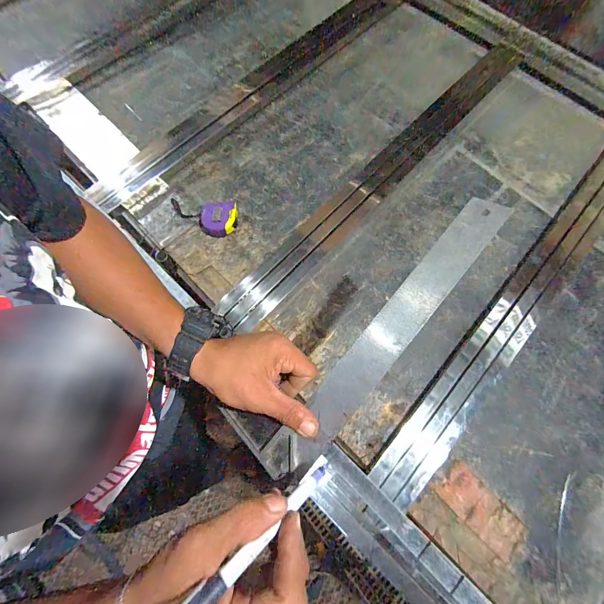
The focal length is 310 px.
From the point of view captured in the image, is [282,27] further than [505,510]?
Yes

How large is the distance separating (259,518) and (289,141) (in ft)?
2.484

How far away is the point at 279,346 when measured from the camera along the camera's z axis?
0.999 feet

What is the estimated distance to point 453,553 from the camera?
0.503m

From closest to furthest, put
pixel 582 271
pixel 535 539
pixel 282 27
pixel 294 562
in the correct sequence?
1. pixel 294 562
2. pixel 535 539
3. pixel 582 271
4. pixel 282 27

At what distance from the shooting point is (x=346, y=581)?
111.5cm

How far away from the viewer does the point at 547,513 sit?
1.719 feet

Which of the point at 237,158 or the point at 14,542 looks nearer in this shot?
the point at 14,542

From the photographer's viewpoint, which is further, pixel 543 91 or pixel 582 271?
pixel 543 91

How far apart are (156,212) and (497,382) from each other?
29.99 inches

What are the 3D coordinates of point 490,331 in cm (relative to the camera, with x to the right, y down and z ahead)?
(36.1, 5.7, 60.2)

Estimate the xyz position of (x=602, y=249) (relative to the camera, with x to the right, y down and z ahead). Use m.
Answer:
(0.660, -0.114, 0.691)

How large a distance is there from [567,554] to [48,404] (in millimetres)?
749

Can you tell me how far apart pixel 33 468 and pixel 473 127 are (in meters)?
1.014

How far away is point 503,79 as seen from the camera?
2.785ft

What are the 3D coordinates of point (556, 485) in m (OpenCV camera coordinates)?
(0.435, 0.313, 0.538)

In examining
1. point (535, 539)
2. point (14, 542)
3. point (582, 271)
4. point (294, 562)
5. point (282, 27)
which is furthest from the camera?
point (282, 27)

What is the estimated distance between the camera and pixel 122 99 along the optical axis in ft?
2.546

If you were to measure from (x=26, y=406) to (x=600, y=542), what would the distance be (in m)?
0.803

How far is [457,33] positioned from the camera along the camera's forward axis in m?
0.936

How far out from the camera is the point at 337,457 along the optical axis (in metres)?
0.282

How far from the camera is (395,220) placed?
70.6 centimetres

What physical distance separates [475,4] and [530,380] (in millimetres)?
995
